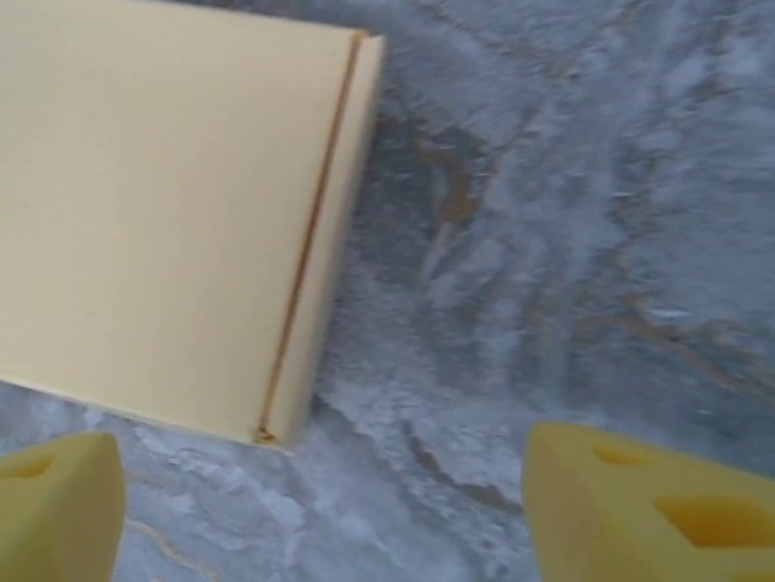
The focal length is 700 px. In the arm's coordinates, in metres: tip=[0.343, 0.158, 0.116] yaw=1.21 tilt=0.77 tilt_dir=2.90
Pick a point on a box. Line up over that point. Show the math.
Box: at (83, 196)
Spot straight below the gripper: (367, 444)
Offset right in the image ≈ -0.064 m
Offset up in the image ≈ 0.059 m
Image right, in the arm's axes = (cos(yaw), sin(yaw)) = (cos(1.21), sin(1.21)) = (0.353, 0.936)
Image up, in the arm's axes = (-sin(yaw), cos(yaw)) = (-0.936, 0.353)
Move = offset right × image right + offset up × image up = -0.064 × (0.353, 0.936) + 0.059 × (-0.936, 0.353) = (-0.078, -0.039) m
Goal = tip + move = (0.343, 0.158) + (-0.078, -0.039) = (0.265, 0.119) m
Length of the move = √((-0.078)² + (-0.039)²) = 0.087 m
Lined up to begin with (within 0.02 m)? 0.087 ≥ 0.02, so no
